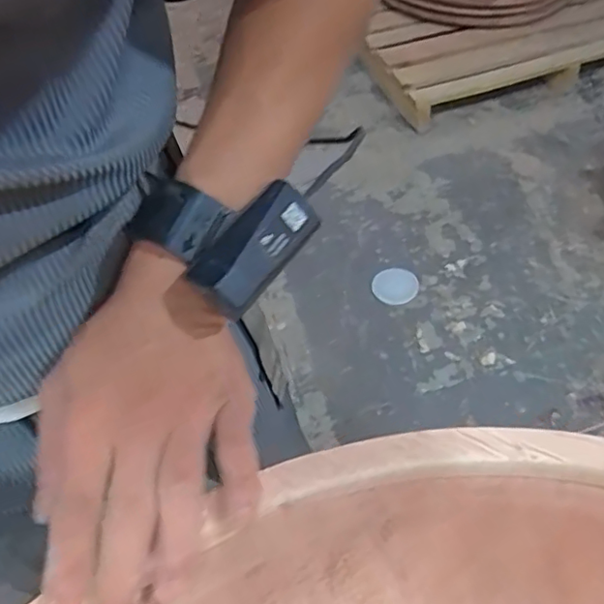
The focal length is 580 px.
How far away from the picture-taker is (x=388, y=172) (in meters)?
1.773

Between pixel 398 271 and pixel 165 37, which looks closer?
pixel 165 37

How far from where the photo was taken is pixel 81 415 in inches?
10.79

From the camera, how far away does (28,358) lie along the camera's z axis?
0.369 metres

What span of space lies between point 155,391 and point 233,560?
88mm

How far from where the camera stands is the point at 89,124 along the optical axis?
301 mm

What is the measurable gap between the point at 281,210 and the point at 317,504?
0.484 ft

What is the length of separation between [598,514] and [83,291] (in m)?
0.310

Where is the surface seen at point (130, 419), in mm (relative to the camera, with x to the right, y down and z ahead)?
(-77, 54, 271)

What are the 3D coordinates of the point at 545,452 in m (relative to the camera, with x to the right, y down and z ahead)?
(0.120, 0.074, 0.273)

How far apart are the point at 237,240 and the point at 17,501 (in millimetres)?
319

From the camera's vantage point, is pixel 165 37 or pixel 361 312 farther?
pixel 361 312

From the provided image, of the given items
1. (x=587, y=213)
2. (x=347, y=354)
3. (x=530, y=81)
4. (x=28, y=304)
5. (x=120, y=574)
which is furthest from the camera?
(x=530, y=81)

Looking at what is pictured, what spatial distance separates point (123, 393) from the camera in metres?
0.275

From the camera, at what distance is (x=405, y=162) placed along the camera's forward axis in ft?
5.886

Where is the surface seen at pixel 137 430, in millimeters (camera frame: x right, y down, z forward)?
(-73, 58, 269)

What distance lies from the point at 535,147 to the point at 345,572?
1.747 m

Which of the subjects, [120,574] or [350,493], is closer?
[120,574]

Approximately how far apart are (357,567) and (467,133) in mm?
1818

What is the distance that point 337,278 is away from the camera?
1.532 metres

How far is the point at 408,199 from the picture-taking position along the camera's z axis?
1.683m

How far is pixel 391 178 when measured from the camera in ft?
5.795

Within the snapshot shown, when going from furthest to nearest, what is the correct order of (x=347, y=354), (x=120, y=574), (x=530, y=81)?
1. (x=530, y=81)
2. (x=347, y=354)
3. (x=120, y=574)
